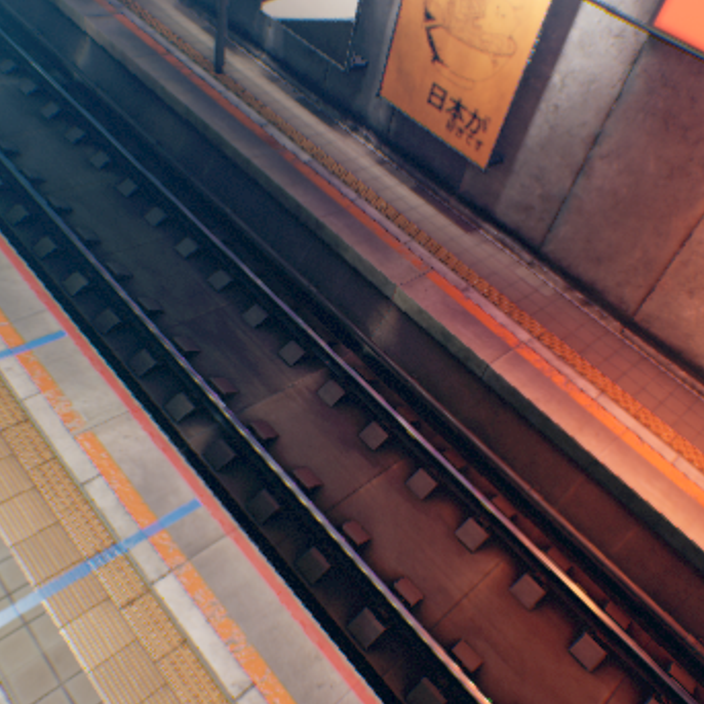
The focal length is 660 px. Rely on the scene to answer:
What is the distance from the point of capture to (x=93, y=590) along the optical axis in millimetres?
6427

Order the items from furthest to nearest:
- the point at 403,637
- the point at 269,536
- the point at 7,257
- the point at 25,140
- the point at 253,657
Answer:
1. the point at 25,140
2. the point at 7,257
3. the point at 269,536
4. the point at 403,637
5. the point at 253,657

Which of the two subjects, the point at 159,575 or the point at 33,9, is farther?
the point at 33,9

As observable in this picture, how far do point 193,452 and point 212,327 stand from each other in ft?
7.91

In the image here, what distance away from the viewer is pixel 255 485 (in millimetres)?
8983

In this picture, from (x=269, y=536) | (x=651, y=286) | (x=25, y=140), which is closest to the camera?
(x=269, y=536)

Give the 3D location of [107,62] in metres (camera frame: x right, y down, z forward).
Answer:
(-5.35, -6.40, 14.79)

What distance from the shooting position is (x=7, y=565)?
21.1 feet

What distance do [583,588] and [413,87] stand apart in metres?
8.55

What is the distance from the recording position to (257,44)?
595 inches

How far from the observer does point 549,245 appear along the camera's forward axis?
11.4 meters

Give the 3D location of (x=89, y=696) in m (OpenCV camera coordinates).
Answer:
(-2.26, 2.99, 5.81)

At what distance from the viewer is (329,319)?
461 inches

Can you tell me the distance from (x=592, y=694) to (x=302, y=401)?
5.52m

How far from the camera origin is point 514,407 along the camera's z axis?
382 inches

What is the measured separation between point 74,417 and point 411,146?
830 cm

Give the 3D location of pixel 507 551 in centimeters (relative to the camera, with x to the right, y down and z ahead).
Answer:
(219, 277, 904)

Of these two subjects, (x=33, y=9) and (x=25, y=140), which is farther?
(x=33, y=9)

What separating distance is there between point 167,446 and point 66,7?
491 inches

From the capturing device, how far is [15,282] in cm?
898

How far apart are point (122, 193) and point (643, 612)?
11.3m

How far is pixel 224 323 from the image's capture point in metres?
11.0

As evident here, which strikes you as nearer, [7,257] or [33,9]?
[7,257]
